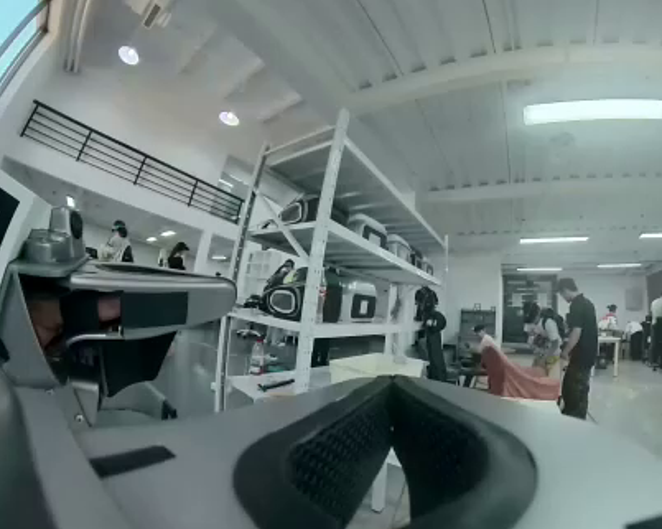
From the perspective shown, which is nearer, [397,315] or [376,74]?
[376,74]

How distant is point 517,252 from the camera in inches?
174.15

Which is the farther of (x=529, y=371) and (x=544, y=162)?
(x=544, y=162)

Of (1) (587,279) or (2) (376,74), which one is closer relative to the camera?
(2) (376,74)

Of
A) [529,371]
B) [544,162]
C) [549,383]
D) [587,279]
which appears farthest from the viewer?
[587,279]

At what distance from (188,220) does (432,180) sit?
525.7 centimetres

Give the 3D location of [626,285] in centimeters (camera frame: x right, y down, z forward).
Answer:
(600.8, 56.9, 285.3)

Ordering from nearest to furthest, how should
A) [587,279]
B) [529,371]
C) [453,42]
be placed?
1. [453,42]
2. [529,371]
3. [587,279]

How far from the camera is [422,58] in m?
1.346

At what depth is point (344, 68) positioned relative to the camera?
161.1 centimetres

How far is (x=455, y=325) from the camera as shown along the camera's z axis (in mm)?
4945

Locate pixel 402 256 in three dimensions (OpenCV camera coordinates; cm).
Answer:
(51.7, -5.8, 175.6)

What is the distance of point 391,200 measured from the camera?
1.557 m

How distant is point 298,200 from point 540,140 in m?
2.354

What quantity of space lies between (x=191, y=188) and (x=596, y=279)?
9.265 m

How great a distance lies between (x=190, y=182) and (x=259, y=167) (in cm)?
530.1

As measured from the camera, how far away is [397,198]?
57.62 inches

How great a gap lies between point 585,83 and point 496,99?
2.390ft

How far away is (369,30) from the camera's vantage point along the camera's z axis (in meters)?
1.249

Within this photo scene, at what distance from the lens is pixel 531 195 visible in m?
2.310

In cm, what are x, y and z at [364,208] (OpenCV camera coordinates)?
(23.8, -41.3, 179.3)

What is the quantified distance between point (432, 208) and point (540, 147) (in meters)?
2.029

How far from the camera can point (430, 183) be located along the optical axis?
9.871 feet
